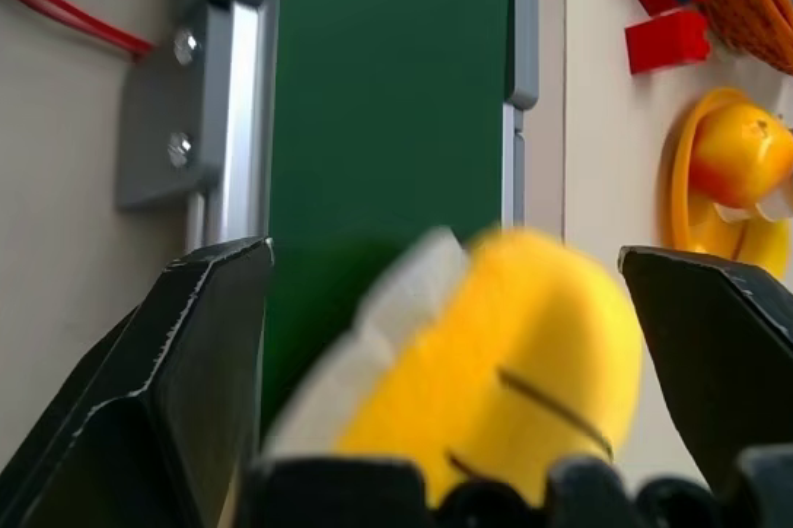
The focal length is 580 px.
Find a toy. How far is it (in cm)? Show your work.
Pixel: (669, 40)
Edge pixels: (662, 17), (671, 65)
Size in the image = √((671 - 662)² + (65 - 17)²) = 49 px
Actual size ≈ 2.9 cm
Depth = focal length × actual size / size in the image = 580 × 2.9 / 49 = 34.3 cm
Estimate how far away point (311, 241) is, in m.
0.127
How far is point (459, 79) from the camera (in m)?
0.171
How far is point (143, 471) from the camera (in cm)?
6.2
